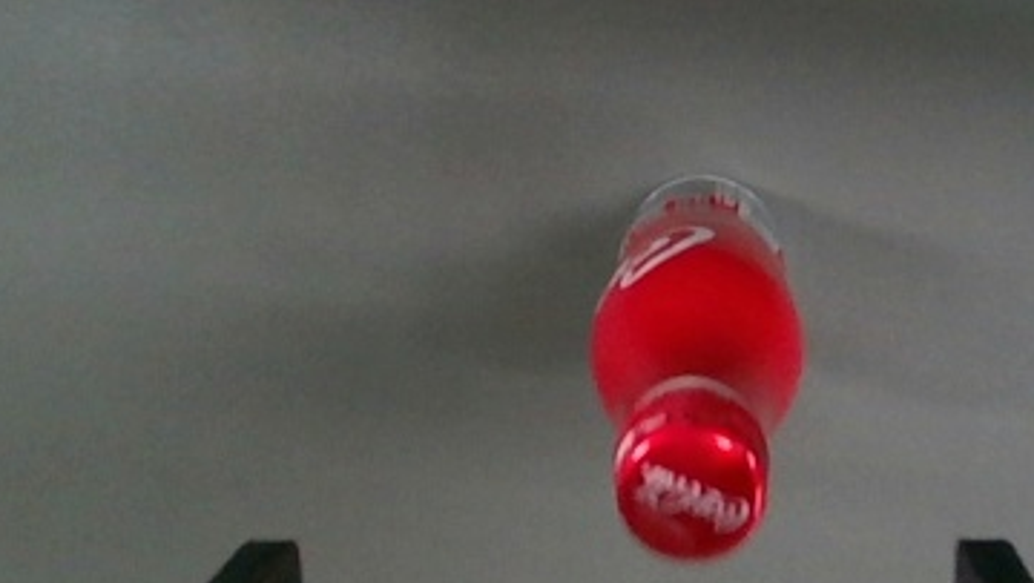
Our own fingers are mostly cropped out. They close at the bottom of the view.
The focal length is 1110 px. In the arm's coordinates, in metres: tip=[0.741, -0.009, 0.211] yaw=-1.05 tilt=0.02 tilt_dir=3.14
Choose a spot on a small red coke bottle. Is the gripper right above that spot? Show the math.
Small red coke bottle: pixel (702, 346)
Going straight down, the gripper lands at: (633, 454)
Error right in the picture: about 0.013 m
Error up in the picture: about 0.008 m
Picture right, in the arm's axes = (cos(yaw), sin(yaw)) = (cos(-1.05), sin(-1.05)) = (0.498, -0.867)
Picture up, in the arm's axes = (-sin(yaw), cos(yaw)) = (0.867, 0.498)
Move = error right * picture right + error up * picture up = 0.013 * (0.498, -0.867) + 0.008 * (0.867, 0.498) = (0.013, -0.007) m
Goal = tip + move = (0.741, -0.009) + (0.013, -0.007) = (0.754, -0.016) m
Distance to move = sqrt(0.013^2 + (-0.007)^2) = 0.015 m
Lined up (within 0.02 m)? 0.015 < 0.02, so yes
